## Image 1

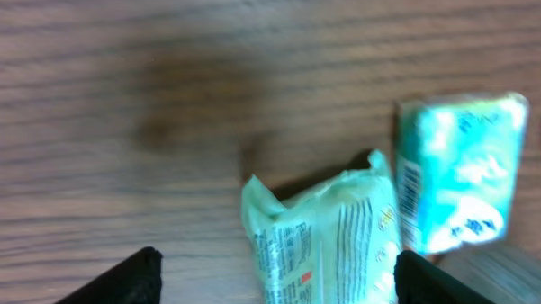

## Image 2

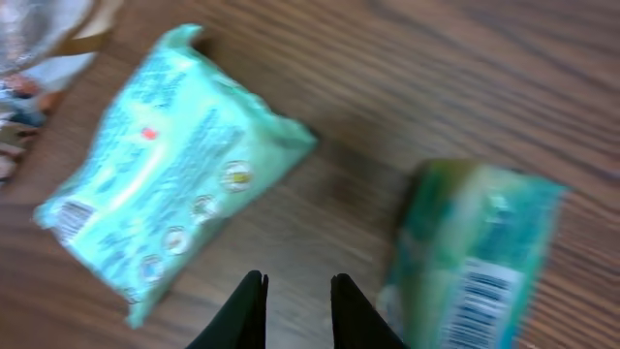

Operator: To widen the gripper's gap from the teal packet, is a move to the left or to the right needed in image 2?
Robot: right
